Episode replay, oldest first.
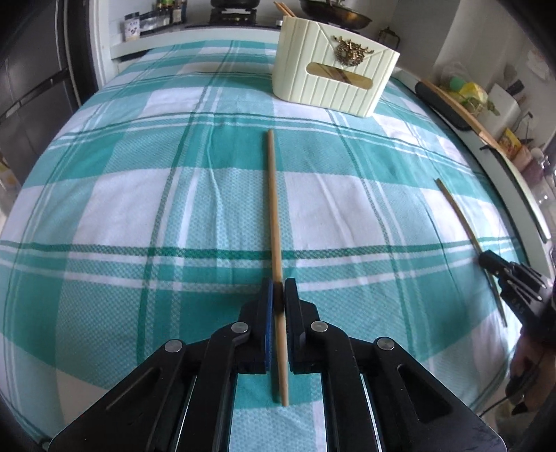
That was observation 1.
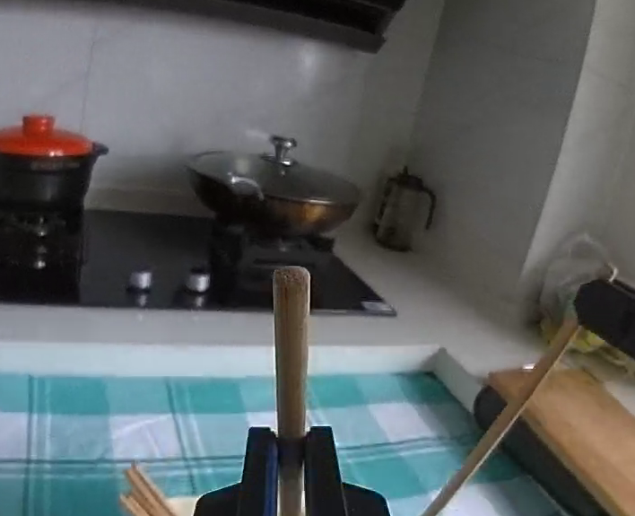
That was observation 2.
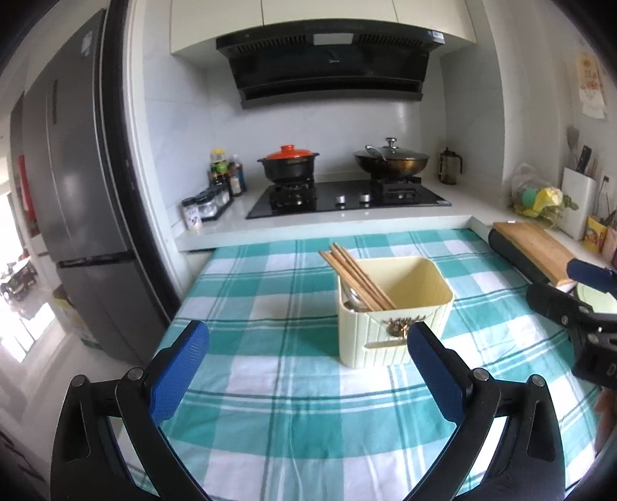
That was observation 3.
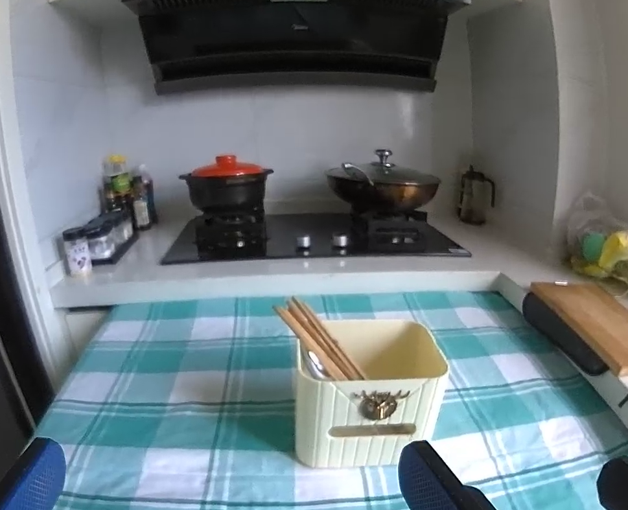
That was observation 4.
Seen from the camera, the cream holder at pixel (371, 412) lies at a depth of 37.9 centimeters.
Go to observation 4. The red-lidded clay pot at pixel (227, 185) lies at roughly 97.2 centimeters from the camera.
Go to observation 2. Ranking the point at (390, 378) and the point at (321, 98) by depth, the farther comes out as the point at (321, 98).
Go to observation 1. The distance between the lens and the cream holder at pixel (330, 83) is 23.3 centimeters.
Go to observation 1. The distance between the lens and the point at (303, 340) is 7.0 centimeters.
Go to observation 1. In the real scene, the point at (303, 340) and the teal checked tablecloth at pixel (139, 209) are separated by 14.4 centimeters, point to point.
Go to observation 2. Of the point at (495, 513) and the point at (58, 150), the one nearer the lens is the point at (495, 513).
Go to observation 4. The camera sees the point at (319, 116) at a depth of 128.1 centimeters.
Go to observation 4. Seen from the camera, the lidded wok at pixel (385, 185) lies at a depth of 95.9 centimeters.
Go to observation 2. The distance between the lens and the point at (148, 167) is 115.0 centimeters.
